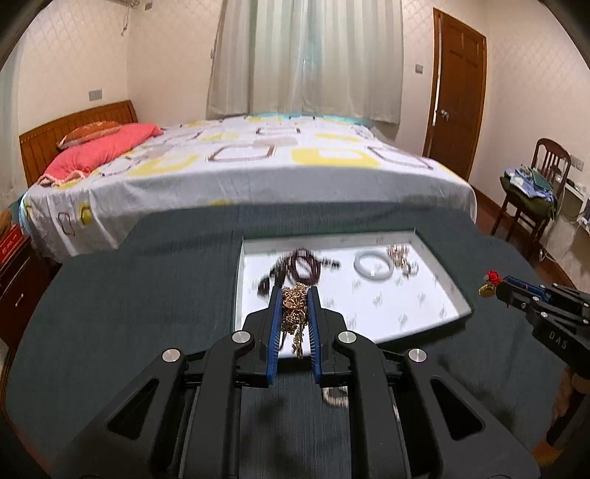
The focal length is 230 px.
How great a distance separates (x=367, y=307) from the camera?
30.0 centimetres

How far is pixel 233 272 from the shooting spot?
356 mm

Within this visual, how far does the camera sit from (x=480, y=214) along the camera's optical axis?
1.75 meters

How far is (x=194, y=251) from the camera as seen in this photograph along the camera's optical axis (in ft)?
1.32

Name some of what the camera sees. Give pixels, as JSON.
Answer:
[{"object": "gold chain", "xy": [294, 310]}]

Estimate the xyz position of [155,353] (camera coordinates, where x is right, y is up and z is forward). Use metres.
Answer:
(-0.180, -0.148, 0.223)

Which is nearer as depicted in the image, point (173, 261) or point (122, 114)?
point (173, 261)

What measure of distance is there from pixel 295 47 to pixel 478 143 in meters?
2.29

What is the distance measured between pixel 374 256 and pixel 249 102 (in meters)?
1.79

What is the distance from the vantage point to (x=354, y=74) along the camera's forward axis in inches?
58.59

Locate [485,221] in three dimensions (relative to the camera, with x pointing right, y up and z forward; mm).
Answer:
(1830, 159, 1624)

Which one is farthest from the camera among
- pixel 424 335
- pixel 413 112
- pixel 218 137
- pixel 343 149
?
pixel 413 112

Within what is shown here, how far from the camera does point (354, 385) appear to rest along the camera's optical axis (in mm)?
55

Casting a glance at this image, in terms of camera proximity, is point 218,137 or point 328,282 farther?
point 218,137

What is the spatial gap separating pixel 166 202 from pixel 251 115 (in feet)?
4.73

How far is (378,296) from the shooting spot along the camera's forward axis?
31.6cm

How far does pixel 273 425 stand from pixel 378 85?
2.17 meters

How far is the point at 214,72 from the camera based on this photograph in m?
1.44
